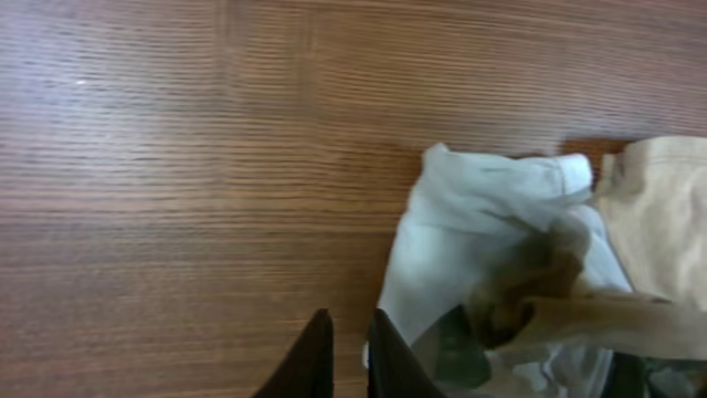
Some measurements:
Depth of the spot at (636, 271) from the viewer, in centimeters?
18.6

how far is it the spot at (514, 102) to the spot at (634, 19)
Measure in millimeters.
83

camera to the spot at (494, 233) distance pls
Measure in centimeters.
17.4

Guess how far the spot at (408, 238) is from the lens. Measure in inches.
6.6

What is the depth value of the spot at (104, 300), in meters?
0.162

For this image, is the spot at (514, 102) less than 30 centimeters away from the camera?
yep

